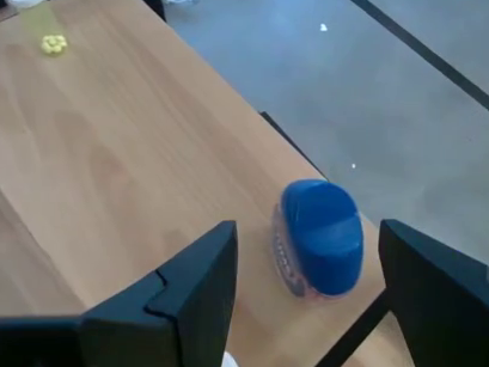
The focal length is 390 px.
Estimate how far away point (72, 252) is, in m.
0.271
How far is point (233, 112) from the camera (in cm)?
33.9
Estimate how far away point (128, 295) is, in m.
0.064
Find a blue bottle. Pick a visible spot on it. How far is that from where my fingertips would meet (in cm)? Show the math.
Where the fingertips would meet: pixel (315, 235), depth ≈ 10.9 cm
Blue bottle: pixel (318, 238), depth ≈ 20.6 cm
Ahead = object depth − fingertip depth = 20.6 − 10.9 = 9.7 cm
Right of the fingertips ≈ 1.1 cm
Down from the fingertips ≈ 1.8 cm
Distance = √(ahead² + right² + down²) = √(9.7² + 1.1² + 1.8²) = 9.9 cm
